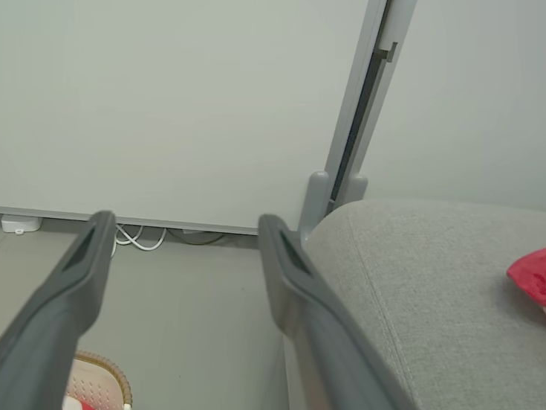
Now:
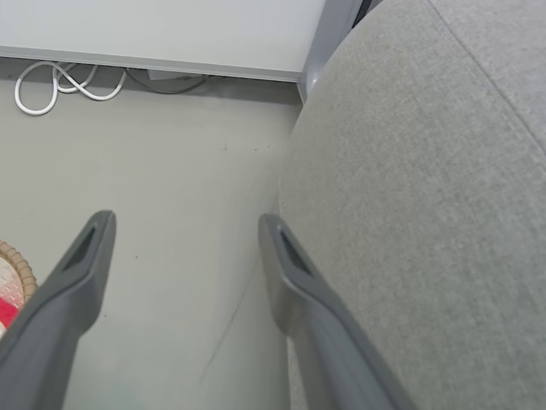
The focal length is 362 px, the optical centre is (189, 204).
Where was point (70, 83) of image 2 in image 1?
[125, 237]
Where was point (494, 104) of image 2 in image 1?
[364, 289]
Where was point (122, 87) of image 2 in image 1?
[164, 240]
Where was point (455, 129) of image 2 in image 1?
[350, 299]
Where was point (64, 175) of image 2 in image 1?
[122, 310]
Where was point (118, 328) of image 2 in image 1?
out of view
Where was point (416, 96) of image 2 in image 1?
[337, 279]
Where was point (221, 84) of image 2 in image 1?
[236, 237]
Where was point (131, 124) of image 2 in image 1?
[170, 270]
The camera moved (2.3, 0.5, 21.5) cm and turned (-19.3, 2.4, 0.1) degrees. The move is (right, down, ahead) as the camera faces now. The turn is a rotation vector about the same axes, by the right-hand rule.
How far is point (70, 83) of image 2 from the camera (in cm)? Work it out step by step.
Match in image 1: (125, 237)
Lens distortion: small
With the camera's turn undone = (125, 237) rotated by (19.3, -2.4, -0.1) degrees = (107, 113)
Shift in x = 107 − 70 = 37 px
Pixels from centre = 107 − 189 = -82 px
Depth = (focal length × move right − pixels from centre × move ahead) ÷ shift = (362 × 2.3 − (-82) × 21.5) ÷ 37 = (832.6 − (-1763)) ÷ 37 = 2595.6 ÷ 37 = 70.2 cm
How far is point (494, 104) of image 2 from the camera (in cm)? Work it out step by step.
Match in image 1: (364, 289)
Lens distortion: too large to triangulate
Depth by eye ≈ 15.7 cm
